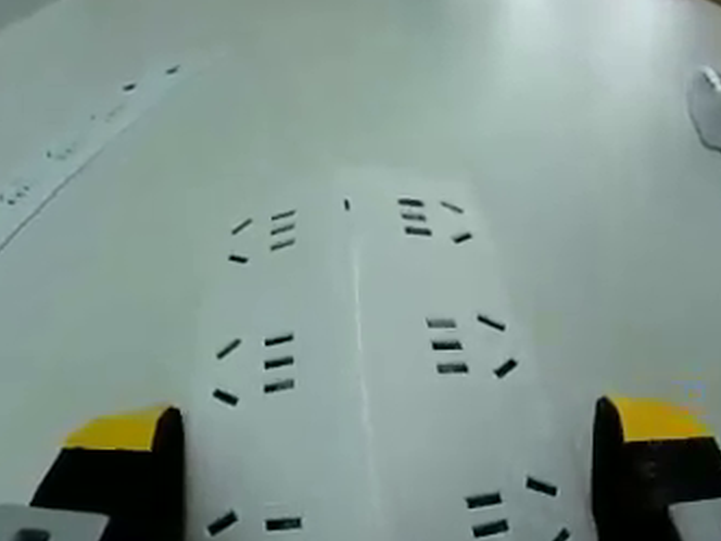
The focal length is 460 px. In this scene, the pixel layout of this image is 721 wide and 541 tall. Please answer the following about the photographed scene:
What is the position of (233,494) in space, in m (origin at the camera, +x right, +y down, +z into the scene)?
(-0.024, 0.044, 0.080)

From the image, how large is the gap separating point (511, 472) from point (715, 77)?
26.2 cm

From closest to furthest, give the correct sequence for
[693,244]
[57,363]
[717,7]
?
[57,363]
[693,244]
[717,7]

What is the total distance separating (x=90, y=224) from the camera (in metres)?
0.187

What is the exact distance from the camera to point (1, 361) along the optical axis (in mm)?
137

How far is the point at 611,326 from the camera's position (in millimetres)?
140

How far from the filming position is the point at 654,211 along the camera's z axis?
0.175 metres

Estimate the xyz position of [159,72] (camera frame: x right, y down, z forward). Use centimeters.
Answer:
(-15.0, -14.0, 29.3)

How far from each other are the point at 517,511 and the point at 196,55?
1.146 feet

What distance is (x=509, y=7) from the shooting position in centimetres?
36.6

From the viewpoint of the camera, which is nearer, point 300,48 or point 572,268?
point 572,268

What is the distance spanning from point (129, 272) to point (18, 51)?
0.468 m

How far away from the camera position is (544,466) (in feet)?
0.255

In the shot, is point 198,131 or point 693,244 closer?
point 693,244

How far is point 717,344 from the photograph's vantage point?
0.129 meters

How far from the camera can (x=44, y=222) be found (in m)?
0.189

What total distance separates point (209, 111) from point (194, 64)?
84 mm

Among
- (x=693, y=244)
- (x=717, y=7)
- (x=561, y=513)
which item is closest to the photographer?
(x=561, y=513)

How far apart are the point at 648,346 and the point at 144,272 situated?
185mm

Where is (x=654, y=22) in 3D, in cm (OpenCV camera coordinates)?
(31.2, -24.8, 36.0)

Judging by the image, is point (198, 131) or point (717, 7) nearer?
point (198, 131)

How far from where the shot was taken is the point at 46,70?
330 mm

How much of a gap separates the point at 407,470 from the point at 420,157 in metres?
0.157
